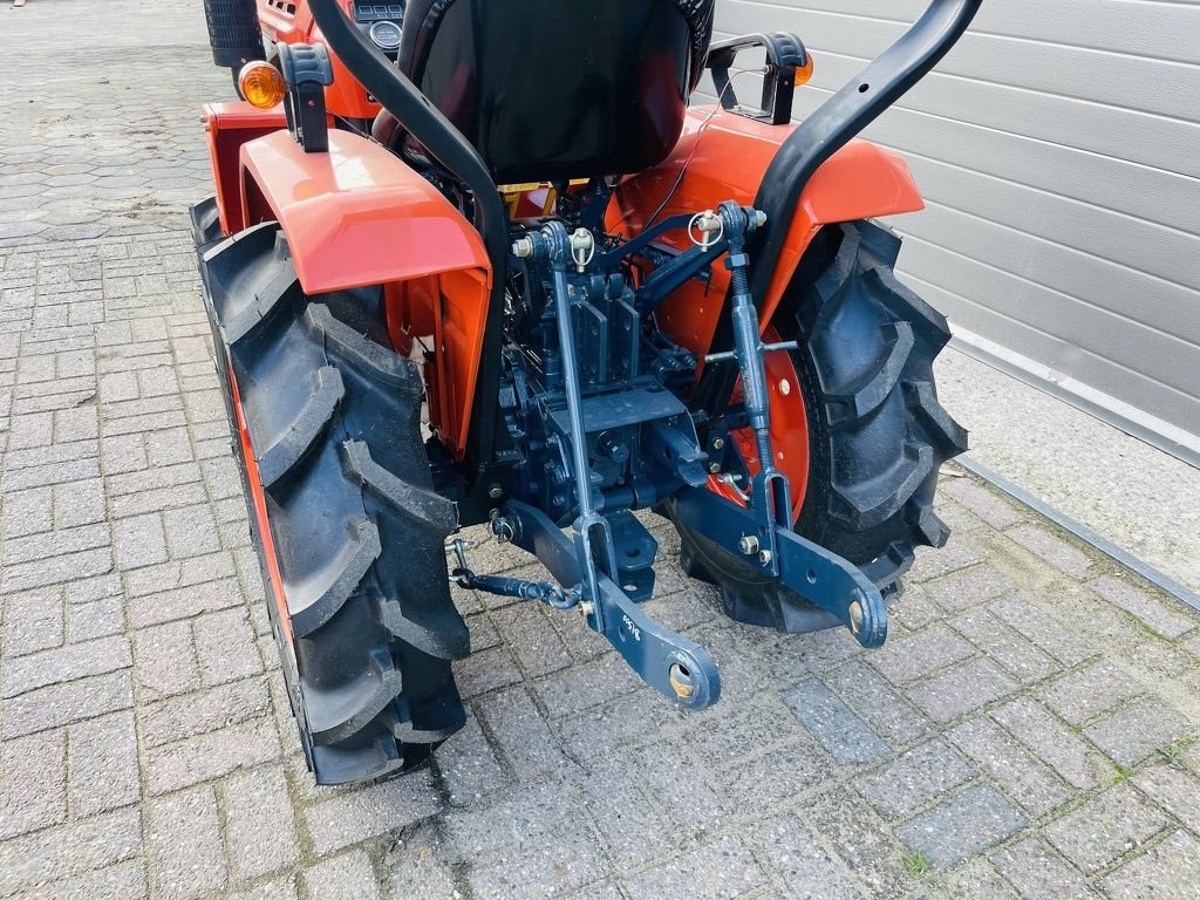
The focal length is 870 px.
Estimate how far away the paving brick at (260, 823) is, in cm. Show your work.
Edge pixels: (252, 772), (266, 873)
Real size ≈ 22.0 cm
Apparent size = sqrt((266 - 252)^2 + (873 - 772)^2) = 102 px
Distance from the camera = focal length * real size / apparent size = 870 * 22.0 / 102 = 187.6 cm
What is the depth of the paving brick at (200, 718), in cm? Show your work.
Edge pixels: (145, 726), (269, 697)
Real size ≈ 31.1 cm
Apparent size = sqrt((269 - 145)^2 + (726 - 697)^2) = 127 px
Distance from the camera = focal length * real size / apparent size = 870 * 31.1 / 127 = 213.0 cm
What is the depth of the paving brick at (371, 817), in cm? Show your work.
Edge pixels: (309, 831), (433, 788)
Real size ≈ 28.8 cm
Apparent size = sqrt((433 - 309)^2 + (831 - 788)^2) = 131 px
Distance from the camera = focal length * real size / apparent size = 870 * 28.8 / 131 = 191.3 cm
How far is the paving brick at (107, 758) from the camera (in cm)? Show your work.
Edge pixels: (101, 719), (101, 811)
Real size ≈ 20.9 cm
Apparent size = 811 - 719 = 92 px
Distance from the camera = focal length * real size / apparent size = 870 * 20.9 / 92 = 197.6 cm
